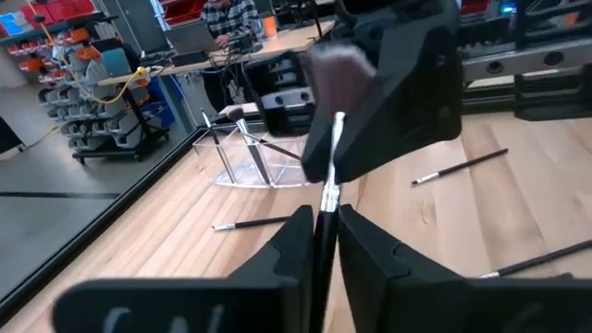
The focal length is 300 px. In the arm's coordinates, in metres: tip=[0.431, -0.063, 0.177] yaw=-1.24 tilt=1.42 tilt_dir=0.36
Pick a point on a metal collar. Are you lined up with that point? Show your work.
Metal collar: pixel (334, 147)
Spot straight below the gripper: below the image
Offset right in the image ≈ 0.007 m
Offset up in the image ≈ 0.015 m
Image right, in the arm's axes = (cos(yaw), sin(yaw)) = (cos(-1.24), sin(-1.24)) = (0.325, -0.946)
Image up, in the arm's axes = (-sin(yaw), cos(yaw)) = (0.946, 0.325)
Move = offset right × image right + offset up × image up = 0.007 × (0.325, -0.946) + 0.015 × (0.946, 0.325) = (0.016, -0.002) m
Goal = tip + move = (0.431, -0.063) + (0.016, -0.002) = (0.447, -0.065) m
Distance to move = √(0.016² + (-0.002)²) = 0.016 m
Lined up (within 0.02 m)? 0.016 < 0.02, so yes
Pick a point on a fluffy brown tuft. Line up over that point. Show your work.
Fluffy brown tuft: pixel (338, 68)
Spot straight below the gripper: below the image
Offset right in the image ≈ 0.016 m
Offset up in the image ≈ 0.054 m
Image right, in the arm's axes = (cos(yaw), sin(yaw)) = (cos(-1.24), sin(-1.24)) = (0.325, -0.946)
Image up, in the arm's axes = (-sin(yaw), cos(yaw)) = (0.946, 0.325)
Move = offset right × image right + offset up × image up = 0.016 × (0.325, -0.946) + 0.054 × (0.946, 0.325) = (0.056, 0.002) m
Goal = tip + move = (0.431, -0.063) + (0.056, 0.002) = (0.487, -0.061) m
Distance to move = √(0.056² + 0.002²) = 0.056 m
Lined up to begin with (within 0.02 m)? 0.056 ≥ 0.02, so no
